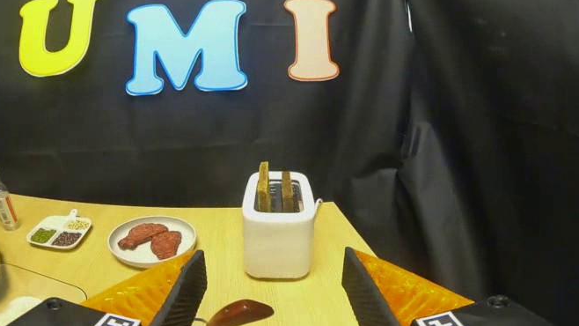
Q: Does the spot at (220, 122) appear closer to the camera than the spot at (271, 211) in this picture?
A: no
Q: the depth at the spot at (502, 151)?
A: ~22.8 inches
Q: How big is the depth gap between the spot at (398, 119) and the spot at (176, 27)?
A: ~8.9 inches
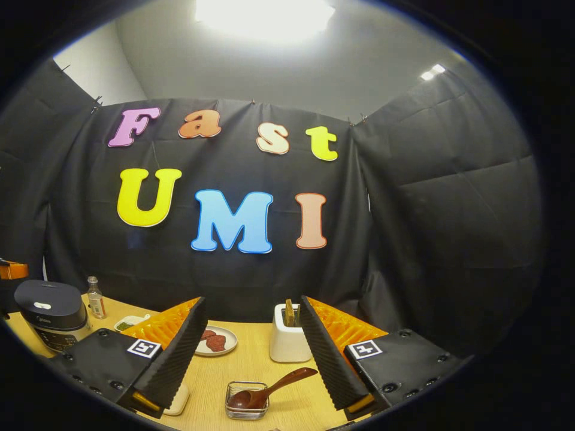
Q: Does the spot at (245, 250) appear closer to the camera than the spot at (303, 91) in this picture?
A: yes
Q: the depth at the spot at (302, 208)?
A: ~38.8 inches
Q: How big is the depth gap between the spot at (269, 97) and the spot at (102, 282)?
A: ~68.6 inches
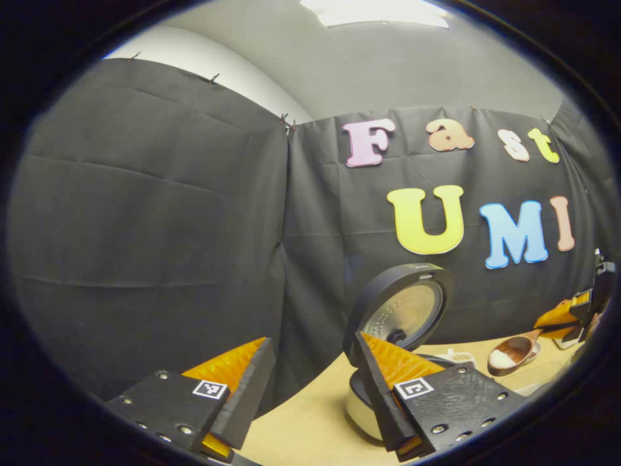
Q: Does the spot at (331, 140) appear closer to the camera than the spot at (414, 343) in this picture?
A: no
Q: the depth at the spot at (229, 329)?
A: ~27.4 inches
Q: How big is the depth gap between the spot at (350, 162) and the spot at (202, 157)?
A: ~12.0 inches
